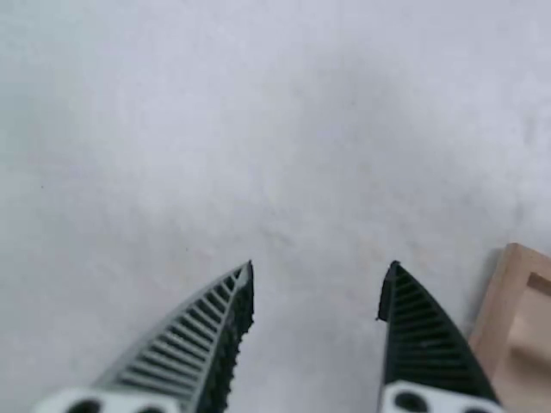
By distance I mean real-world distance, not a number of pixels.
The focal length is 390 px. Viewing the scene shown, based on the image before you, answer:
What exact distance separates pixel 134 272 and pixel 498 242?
0.148m

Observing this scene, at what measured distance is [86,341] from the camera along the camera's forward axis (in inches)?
5.98

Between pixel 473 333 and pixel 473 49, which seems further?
pixel 473 49

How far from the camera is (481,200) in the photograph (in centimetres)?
16.4

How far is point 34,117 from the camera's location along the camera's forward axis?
166 millimetres

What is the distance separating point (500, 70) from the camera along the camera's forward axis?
0.173m

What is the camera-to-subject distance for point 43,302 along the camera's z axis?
154 millimetres

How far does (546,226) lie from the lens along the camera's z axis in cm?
16.3

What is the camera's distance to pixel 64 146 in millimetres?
165

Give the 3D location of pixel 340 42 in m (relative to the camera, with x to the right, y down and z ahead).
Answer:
(0.033, -0.071, 0.175)

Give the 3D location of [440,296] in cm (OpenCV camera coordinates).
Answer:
(7.0, 3.8, 15.8)

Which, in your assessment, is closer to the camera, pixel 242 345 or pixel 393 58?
pixel 242 345

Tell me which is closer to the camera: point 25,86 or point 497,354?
point 497,354

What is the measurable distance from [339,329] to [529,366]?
0.076 metres

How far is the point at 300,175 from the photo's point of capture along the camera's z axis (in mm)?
165

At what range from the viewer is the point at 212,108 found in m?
0.169

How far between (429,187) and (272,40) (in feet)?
0.305

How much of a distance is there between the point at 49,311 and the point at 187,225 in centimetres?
6.2

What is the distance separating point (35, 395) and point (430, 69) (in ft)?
0.683

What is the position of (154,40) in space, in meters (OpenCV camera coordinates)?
(-0.049, -0.071, 0.173)

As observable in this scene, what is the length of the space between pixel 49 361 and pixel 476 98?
0.205m
